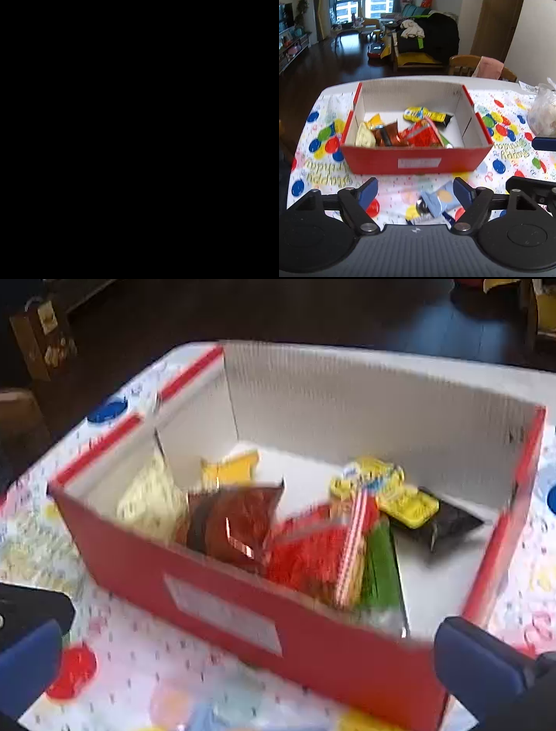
Input: which is deeper the red packet at pixel [316, 558] or the spot at [0, 336]
Output: the spot at [0, 336]
Input: Camera-wise, the red cardboard box at pixel [262, 619] or the spot at [417, 281], which is closer?
Output: the red cardboard box at pixel [262, 619]
Input: Looking at this photo, what's the depth of the spot at [83, 488]?
Output: approximately 39.3 cm
Input: distance camera the spot at [190, 594]
Output: approximately 34.2 cm
Input: Guess how far the spot at [69, 378] is from the lens.
Output: approximately 229.6 cm
Input: Quick one: depth of the spot at [162, 438]?
Output: approximately 45.5 cm
Input: How far is the spot at [97, 301] from where the picture was taken?
Output: approximately 293.6 cm
